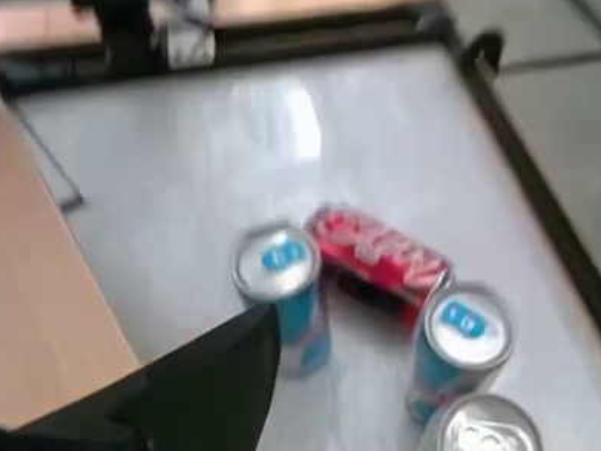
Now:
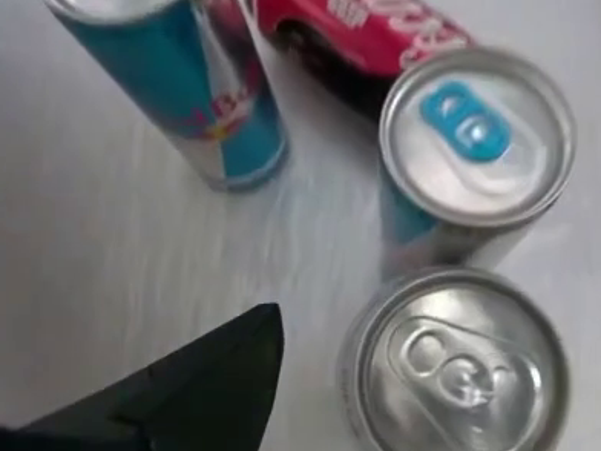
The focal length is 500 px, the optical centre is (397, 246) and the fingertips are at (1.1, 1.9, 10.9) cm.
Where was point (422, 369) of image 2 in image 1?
[471, 447]
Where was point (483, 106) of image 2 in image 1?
[470, 309]
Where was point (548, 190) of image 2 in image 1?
[510, 345]
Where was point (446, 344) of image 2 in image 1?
[479, 432]
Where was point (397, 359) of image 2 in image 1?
[457, 444]
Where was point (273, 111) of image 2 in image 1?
[328, 322]
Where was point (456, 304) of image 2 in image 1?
[478, 411]
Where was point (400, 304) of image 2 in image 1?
[451, 416]
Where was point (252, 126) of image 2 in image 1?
[320, 334]
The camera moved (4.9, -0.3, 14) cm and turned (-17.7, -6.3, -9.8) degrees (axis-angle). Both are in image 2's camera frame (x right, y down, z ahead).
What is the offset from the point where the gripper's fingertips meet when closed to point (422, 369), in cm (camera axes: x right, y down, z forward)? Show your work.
Same point in image 1: (471, 447)
Lens distortion: small
With the camera's turn undone = (471, 447) rotated by (17.7, 6.3, 9.8) degrees = (500, 299)
Disparity in x = 500 - 422 = 78 px
Pixels from centre = 500 - 397 = 103 px
Depth = (focal length × move right - pixels from centre × move ahead) / disparity = (500 × 4.9 - 103 × 14) / 78 = (2450 - 1442) / 78 = 1008 / 78 = 12.9 cm
Right of the camera = (x - centre x) × depth / focal length = (422 - 397) × 12.9 / 500 = 0.6 cm
Down from the camera = (y - centre y) × depth / focal length = (369 - 246) × 12.9 / 500 = 3.2 cm
Offset = (right, down, depth) - fingertips = (0.6, 3.2, 12.9) - (1.1, 1.9, 10.9) = (-0.5, 1.3, 2.0) cm
Between the fingers? no
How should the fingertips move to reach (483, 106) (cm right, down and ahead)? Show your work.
Same point in image 1: (470, 309)
Lens distortion: small
With the camera's turn undone = (470, 309) rotated by (17.7, 6.3, 9.8) degrees = (529, 170)
Disparity in y = 170 - 106 = 64 px
Pixels from centre = 170 - 246 = -76 px
Depth = (focal length × move down - pixels from centre × move ahead) / disparity = (500 × (-0.3) - (-76) × 14) / 64 = (-150 - (-1064)) / 64 = 914 / 64 = 14.3 cm
Right of the camera = (x - centre x) × depth / focal length = (483 - 397) × 14.3 / 500 = 2.5 cm
Down from the camera = (y - centre y) × depth / focal length = (106 - 246) × 14.3 / 500 = -4.0 cm
Offset = (right, down, depth) - fingertips = (2.5, -4.0, 14.3) - (1.1, 1.9, 10.9) = (1.4, -5.9, 3.4) cm
Between the fingers? no
